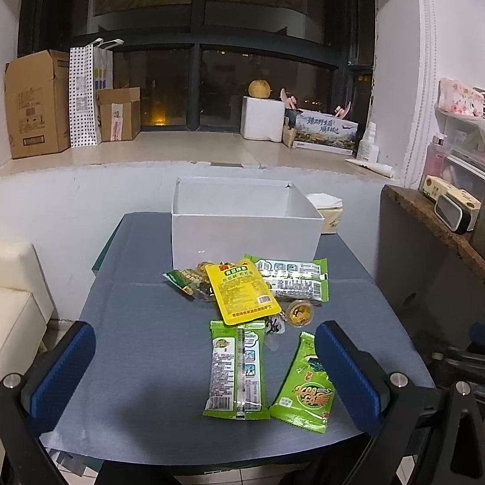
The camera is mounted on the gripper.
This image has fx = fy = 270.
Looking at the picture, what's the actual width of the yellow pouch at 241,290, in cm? roughly 8.6 cm
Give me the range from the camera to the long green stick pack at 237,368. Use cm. roughly 31.6 cm
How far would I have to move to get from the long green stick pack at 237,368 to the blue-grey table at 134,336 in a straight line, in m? roughly 0.162 m
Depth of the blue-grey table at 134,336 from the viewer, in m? roughly 0.377 m
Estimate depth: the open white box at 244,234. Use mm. roughly 477 mm
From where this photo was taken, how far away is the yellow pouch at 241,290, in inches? roughly 15.8 in
